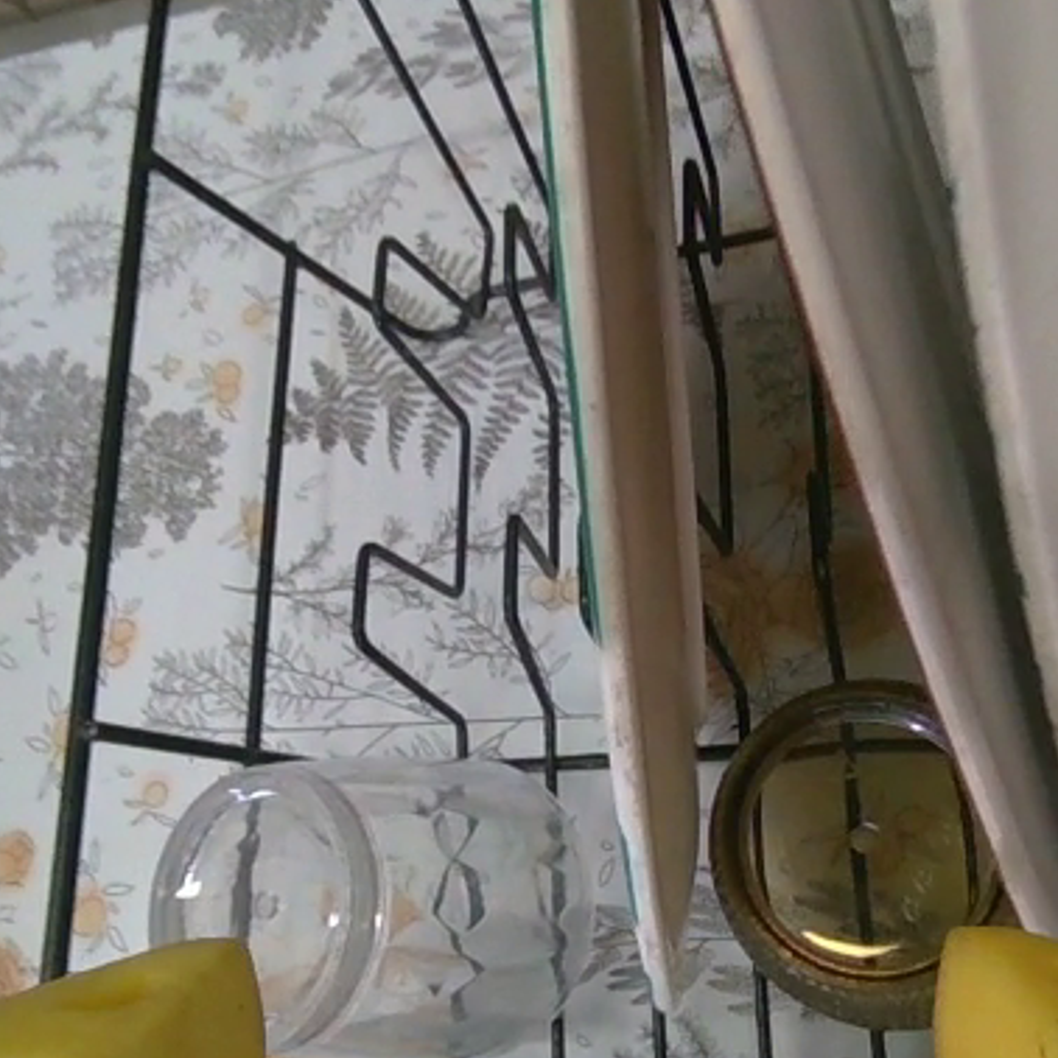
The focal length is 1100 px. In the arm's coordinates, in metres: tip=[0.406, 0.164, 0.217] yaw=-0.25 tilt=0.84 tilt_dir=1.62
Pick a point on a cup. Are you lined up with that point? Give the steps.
Cup: at (857, 852)
Going straight down, the gripper lands at: (776, 973)
Error right in the picture ≈ 0.007 m
Error up in the picture ≈ 0.028 m
Picture right, in the arm's axes = (cos(yaw), sin(yaw)) = (cos(-0.25), sin(-0.25)) = (0.969, -0.247)
Picture up, in the arm's axes = (-sin(yaw), cos(yaw)) = (0.247, 0.969)
Move = error right × picture right + error up × picture up = 0.007 × (0.969, -0.247) + 0.028 × (0.247, 0.969) = (0.014, 0.025) m
New position = tip + move = (0.406, 0.164) + (0.014, 0.025) = (0.420, 0.189) m
Distance to move = √(0.014² + 0.025²) = 0.029 m
Lined up (within 0.02 m)? 0.029 ≥ 0.02, so no
